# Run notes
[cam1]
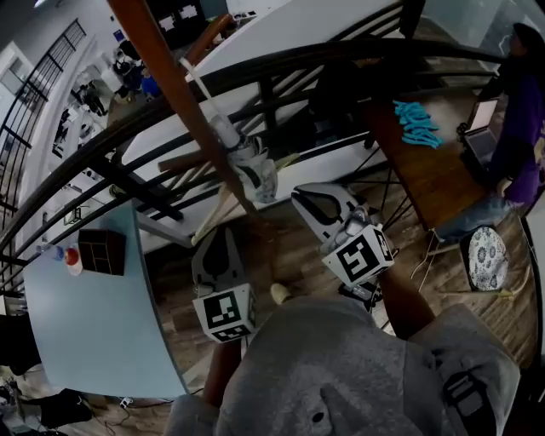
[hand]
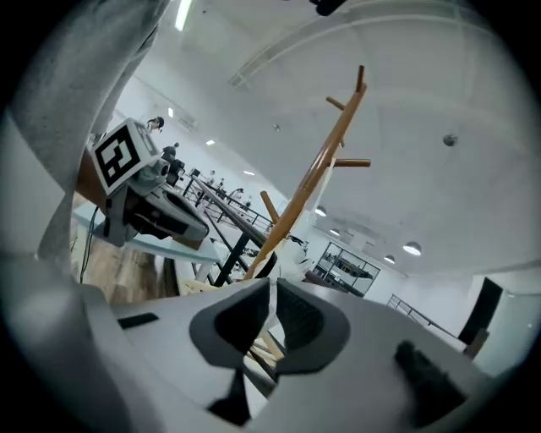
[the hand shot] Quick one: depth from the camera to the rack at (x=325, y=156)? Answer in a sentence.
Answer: Its depth is about 0.26 m.
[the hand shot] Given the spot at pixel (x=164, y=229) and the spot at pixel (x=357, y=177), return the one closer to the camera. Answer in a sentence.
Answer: Pretty sure it's the spot at pixel (x=164, y=229).
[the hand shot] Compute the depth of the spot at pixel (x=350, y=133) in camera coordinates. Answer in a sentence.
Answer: It's about 2.24 m away.
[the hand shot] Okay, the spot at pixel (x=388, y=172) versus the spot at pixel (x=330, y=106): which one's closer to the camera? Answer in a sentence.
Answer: The spot at pixel (x=330, y=106) is nearer the lens.
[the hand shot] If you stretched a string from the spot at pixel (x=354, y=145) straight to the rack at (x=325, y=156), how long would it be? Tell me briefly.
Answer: roughly 3.14 m
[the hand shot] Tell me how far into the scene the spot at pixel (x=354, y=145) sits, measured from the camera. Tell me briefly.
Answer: About 2.40 m.
